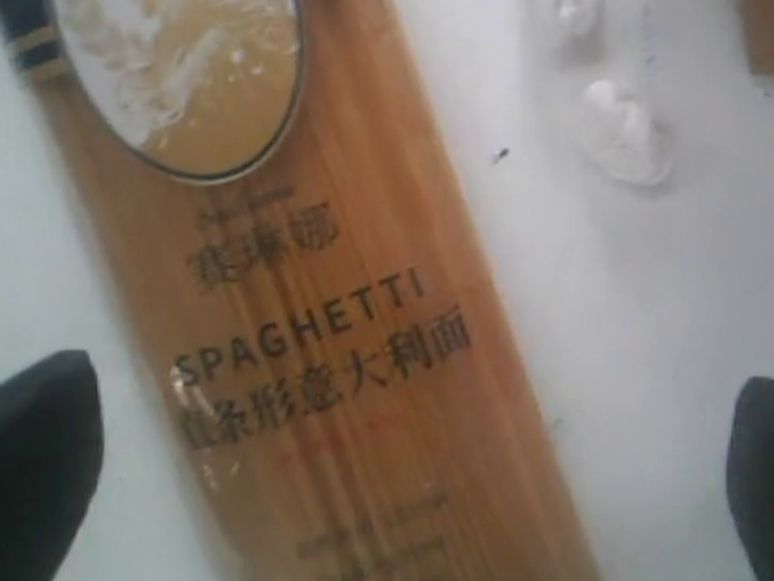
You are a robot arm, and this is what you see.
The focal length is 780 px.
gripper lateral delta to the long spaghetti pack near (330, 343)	0.02 m to the left.
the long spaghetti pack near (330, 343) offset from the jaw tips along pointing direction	0.05 m.
